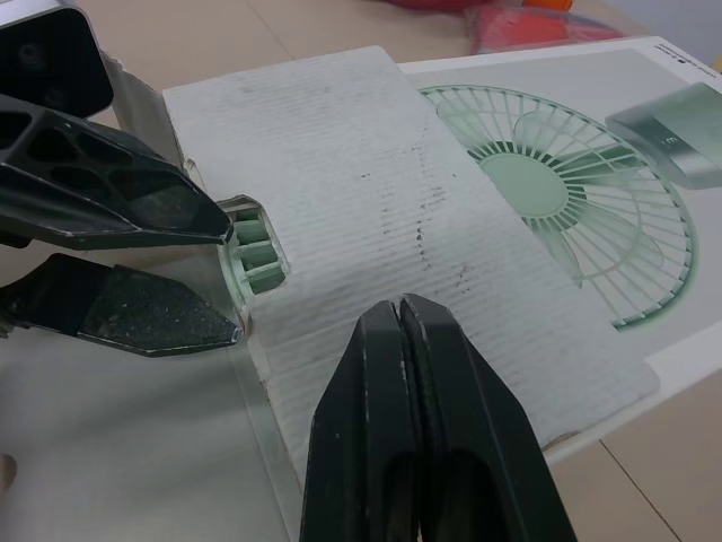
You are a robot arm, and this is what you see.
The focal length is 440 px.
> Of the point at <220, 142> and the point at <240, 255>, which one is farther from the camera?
the point at <220, 142>
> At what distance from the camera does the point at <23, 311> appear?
130 mm
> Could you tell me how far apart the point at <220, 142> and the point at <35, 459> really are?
123 mm
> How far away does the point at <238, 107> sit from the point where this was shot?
146 mm
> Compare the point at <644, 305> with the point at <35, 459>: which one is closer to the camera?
the point at <644, 305>
